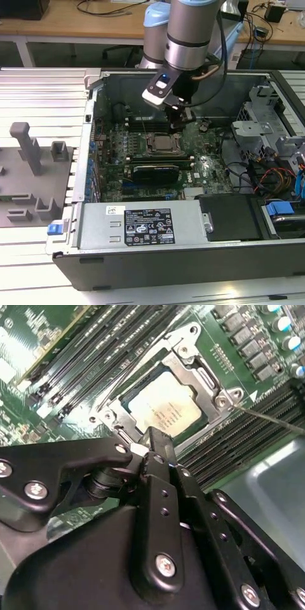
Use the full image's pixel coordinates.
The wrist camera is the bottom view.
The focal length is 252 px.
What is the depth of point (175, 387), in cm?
17.6
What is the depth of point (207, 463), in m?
0.214
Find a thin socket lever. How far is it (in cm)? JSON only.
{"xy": [273, 419], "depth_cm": 19.2}
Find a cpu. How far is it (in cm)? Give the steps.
Position in the image: (165, 410)
Endpoints: (139, 430), (190, 387)
Apparent size = √((190 − 139)² + (430 − 387)²) = 67 px
Actual size ≈ 4.8 cm
Distance from the camera = focal length × actual size ÷ apparent size = 252 × 4.8 ÷ 67 = 18.1 cm
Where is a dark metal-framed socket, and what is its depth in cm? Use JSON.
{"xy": [190, 352], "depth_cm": 17.0}
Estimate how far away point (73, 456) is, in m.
0.091
